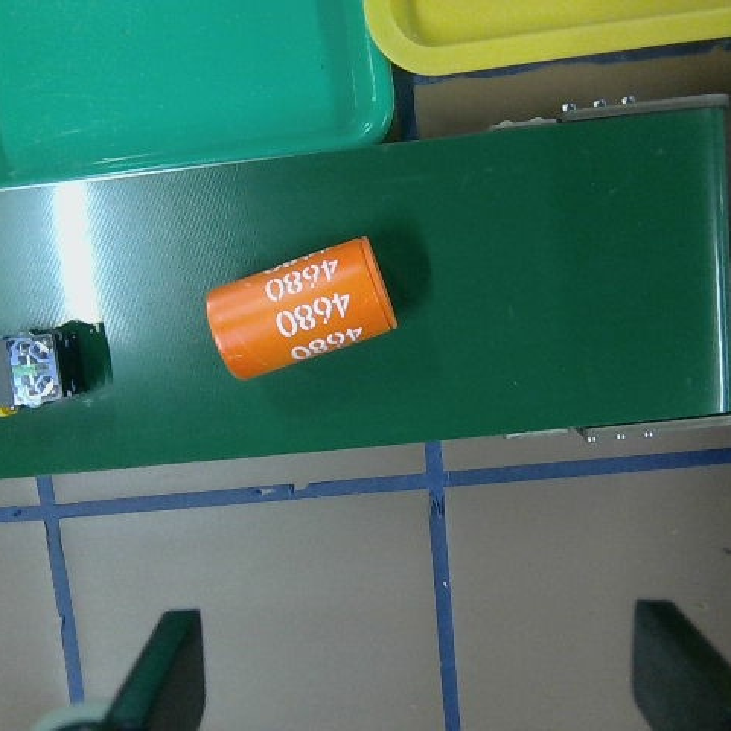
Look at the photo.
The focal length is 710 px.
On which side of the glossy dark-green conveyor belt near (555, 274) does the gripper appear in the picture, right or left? left
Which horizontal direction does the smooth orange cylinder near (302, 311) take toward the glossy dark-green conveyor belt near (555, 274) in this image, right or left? right
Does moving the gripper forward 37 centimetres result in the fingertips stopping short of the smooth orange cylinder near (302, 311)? no
